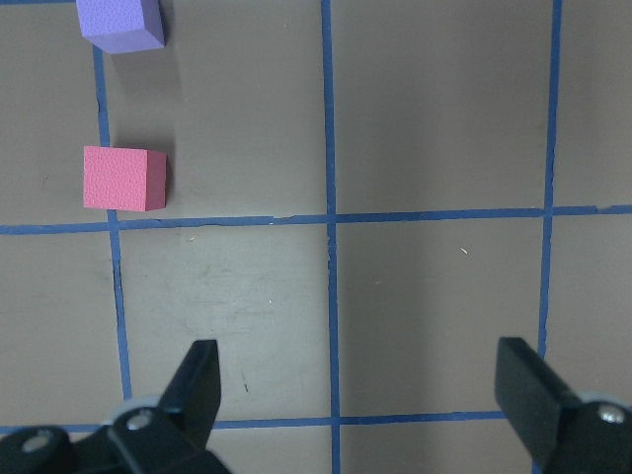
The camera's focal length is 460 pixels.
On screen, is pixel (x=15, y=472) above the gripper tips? No.
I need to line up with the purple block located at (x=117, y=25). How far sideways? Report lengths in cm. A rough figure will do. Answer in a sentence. The side-to-side move that centers the gripper on the purple block located at (x=117, y=25) is 21 cm to the left.
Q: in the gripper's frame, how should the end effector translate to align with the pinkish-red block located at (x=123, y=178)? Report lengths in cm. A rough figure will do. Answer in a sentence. To aim the arm at the pinkish-red block located at (x=123, y=178), jog it 21 cm to the left and 3 cm up.
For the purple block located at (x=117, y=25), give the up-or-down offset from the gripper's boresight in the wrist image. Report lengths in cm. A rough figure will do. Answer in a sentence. For the arm to point straight at the purple block located at (x=117, y=25), its up/down shift in the gripper's own frame is 17 cm up.
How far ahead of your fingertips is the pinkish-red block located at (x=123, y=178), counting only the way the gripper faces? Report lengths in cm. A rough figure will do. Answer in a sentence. In the pointing direction, the distance still to close between the jaws and the pinkish-red block located at (x=123, y=178) is 29 cm.
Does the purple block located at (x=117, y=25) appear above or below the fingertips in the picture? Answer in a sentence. The purple block located at (x=117, y=25) appears above the fingertips in the picture.
